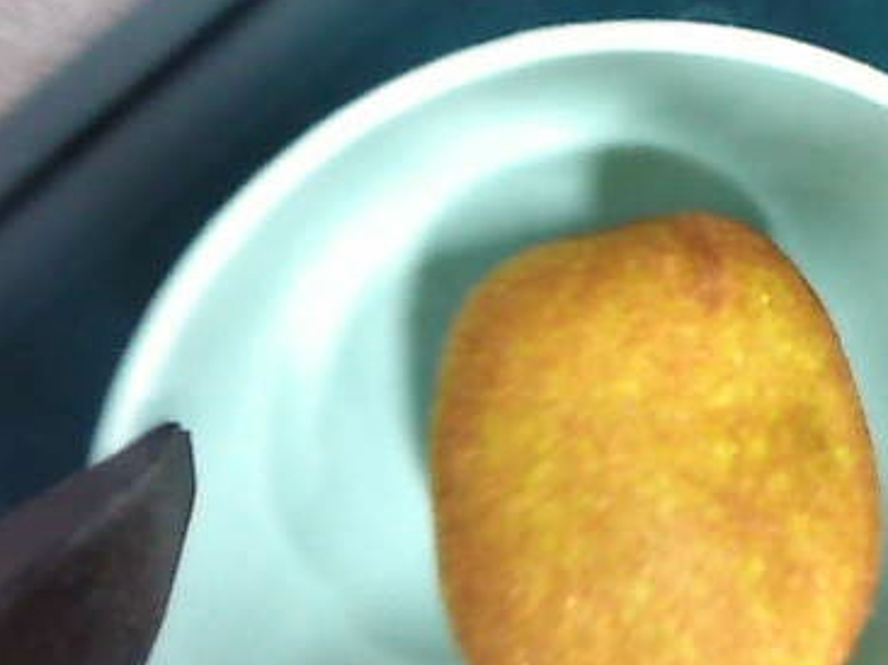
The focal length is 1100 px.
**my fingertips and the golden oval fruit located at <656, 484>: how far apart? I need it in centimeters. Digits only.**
1.4

